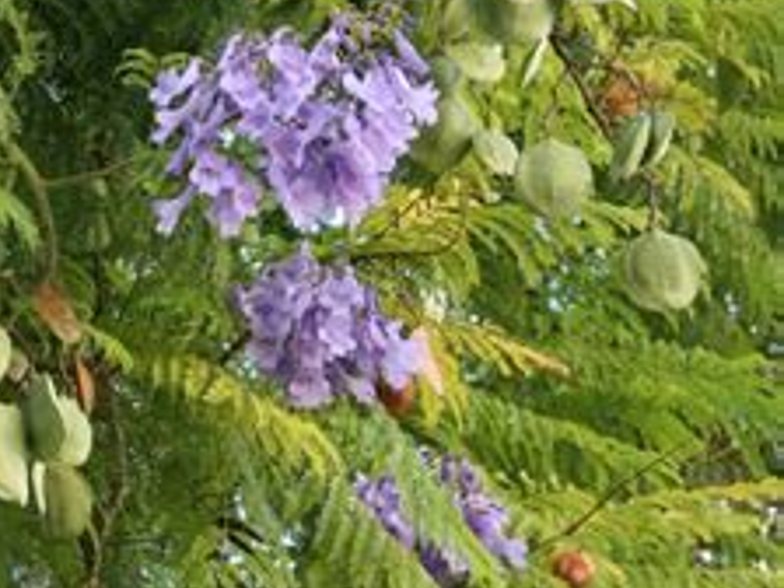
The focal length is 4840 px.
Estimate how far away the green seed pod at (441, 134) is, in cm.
318.8
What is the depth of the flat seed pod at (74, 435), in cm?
308.6
